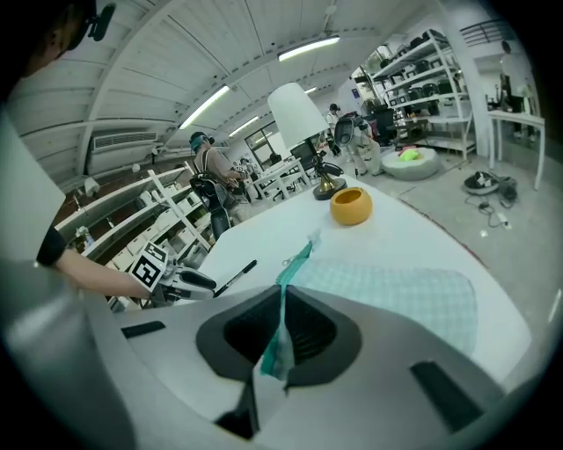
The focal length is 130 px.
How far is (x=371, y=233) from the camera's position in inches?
9.16

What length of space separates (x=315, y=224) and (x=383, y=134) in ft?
11.245

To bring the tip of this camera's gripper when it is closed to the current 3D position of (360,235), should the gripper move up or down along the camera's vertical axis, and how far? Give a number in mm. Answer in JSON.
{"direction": "up", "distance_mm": 25}

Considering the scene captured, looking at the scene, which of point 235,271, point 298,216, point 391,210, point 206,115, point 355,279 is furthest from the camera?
point 206,115

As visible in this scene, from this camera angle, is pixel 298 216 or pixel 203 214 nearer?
pixel 298 216

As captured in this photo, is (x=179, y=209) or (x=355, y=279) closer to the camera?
(x=355, y=279)

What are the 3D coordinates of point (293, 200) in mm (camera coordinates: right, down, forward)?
(45, -96, 589)

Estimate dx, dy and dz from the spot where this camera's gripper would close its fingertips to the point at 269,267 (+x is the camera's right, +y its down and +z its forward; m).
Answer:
(-0.026, 0.055, 0.198)

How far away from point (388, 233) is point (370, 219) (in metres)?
0.060

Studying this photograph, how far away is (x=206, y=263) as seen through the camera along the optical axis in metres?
0.498

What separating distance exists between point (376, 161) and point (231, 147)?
4.766 m

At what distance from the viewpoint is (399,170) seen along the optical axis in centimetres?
136.6

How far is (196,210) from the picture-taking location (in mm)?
2598

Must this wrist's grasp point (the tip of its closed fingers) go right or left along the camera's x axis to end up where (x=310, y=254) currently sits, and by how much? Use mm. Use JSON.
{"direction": "right", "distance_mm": 64}

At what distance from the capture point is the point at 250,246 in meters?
0.438

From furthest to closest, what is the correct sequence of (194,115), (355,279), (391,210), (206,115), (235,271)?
(206,115) > (194,115) > (235,271) > (391,210) > (355,279)

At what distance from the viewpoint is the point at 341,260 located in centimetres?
22.3

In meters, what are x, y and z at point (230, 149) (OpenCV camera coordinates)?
(-2.041, -2.777, 4.519)

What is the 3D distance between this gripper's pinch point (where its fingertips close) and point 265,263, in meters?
0.229

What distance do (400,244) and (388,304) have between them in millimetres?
106

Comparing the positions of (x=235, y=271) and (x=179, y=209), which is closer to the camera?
(x=235, y=271)

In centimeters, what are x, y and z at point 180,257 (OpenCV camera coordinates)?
(-157.8, 55.2, 170.9)

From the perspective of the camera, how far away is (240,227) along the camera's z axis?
648 mm

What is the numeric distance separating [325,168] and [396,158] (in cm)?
209.9

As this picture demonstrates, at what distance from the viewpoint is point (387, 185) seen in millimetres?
1551

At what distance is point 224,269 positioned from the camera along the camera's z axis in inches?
15.50

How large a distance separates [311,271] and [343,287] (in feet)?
0.228
